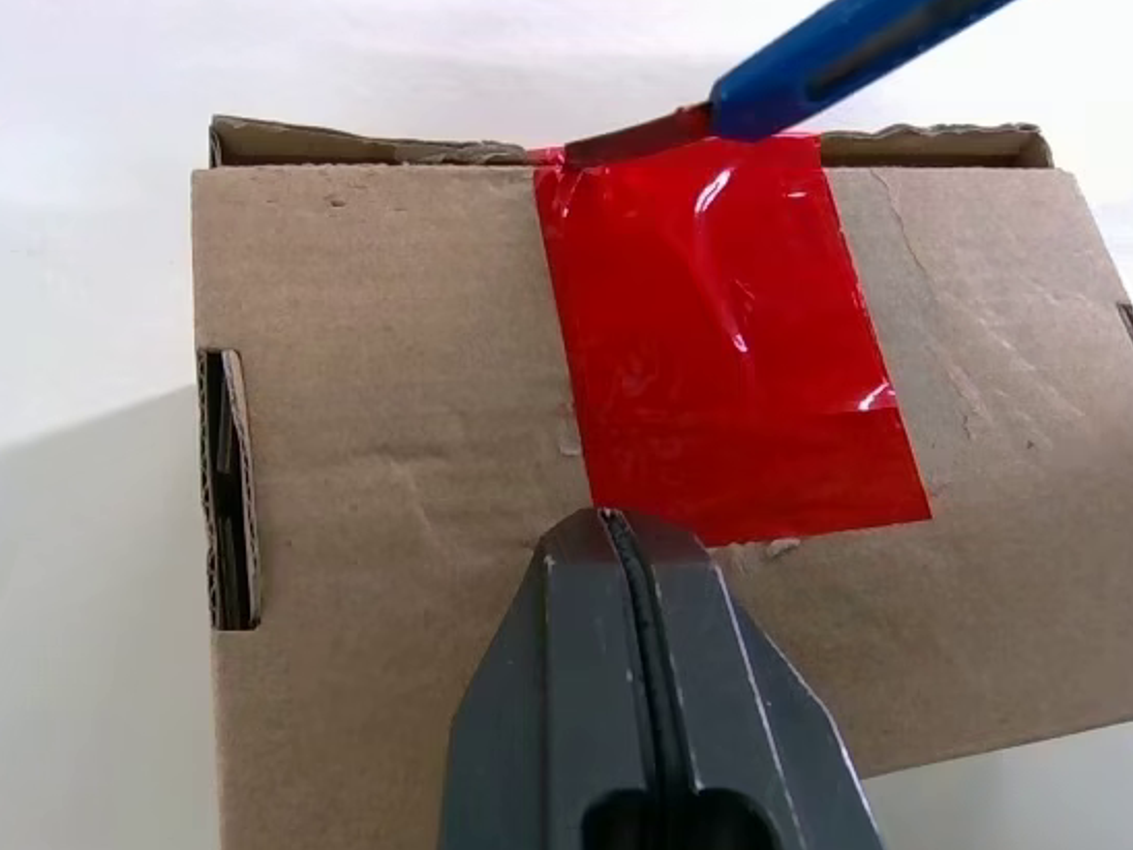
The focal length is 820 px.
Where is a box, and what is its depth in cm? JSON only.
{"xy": [393, 435], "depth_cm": 10.0}
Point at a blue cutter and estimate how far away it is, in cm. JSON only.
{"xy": [902, 11], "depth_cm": 9.4}
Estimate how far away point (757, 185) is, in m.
0.121
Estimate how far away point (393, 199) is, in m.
0.111
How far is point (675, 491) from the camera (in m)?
0.105
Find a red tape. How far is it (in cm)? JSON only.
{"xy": [737, 412], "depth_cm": 10.9}
